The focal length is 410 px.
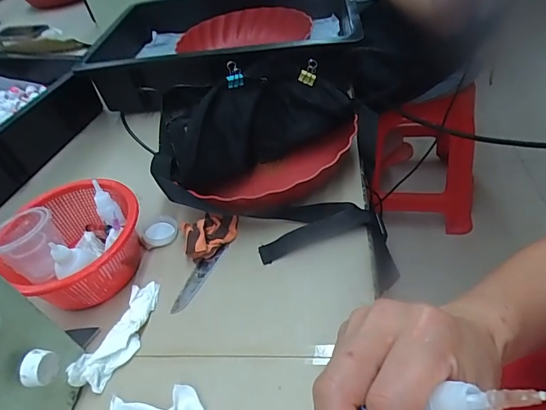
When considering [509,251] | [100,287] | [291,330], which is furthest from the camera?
[509,251]

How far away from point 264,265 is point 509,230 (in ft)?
3.764

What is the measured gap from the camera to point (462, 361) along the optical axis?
0.573ft

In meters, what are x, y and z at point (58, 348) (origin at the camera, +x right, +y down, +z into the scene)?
(-0.183, 0.122, 0.347)

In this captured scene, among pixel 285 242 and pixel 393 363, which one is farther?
pixel 285 242

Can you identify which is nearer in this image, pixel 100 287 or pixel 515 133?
pixel 100 287

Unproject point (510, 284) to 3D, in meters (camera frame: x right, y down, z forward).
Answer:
(0.168, 0.056, 0.289)

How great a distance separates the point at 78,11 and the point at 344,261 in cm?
123.5

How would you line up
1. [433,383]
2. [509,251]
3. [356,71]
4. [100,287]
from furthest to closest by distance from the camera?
[509,251] → [356,71] → [100,287] → [433,383]

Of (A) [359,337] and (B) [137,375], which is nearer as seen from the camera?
(A) [359,337]

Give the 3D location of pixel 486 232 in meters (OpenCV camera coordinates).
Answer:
(0.682, 0.089, 1.299)

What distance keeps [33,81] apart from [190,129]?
0.475 m

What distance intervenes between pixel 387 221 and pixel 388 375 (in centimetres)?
115.5

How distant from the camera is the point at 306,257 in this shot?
425 mm

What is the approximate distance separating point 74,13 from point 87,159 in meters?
0.809

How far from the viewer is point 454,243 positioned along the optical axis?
132.2cm

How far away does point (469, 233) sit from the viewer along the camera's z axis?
1299mm

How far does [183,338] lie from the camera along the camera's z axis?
386 millimetres

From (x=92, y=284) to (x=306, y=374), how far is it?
0.775 ft

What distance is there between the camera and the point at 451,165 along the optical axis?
1164mm

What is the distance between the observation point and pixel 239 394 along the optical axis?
1.122ft

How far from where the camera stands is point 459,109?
108.4cm

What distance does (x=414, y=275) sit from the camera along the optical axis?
1.380m
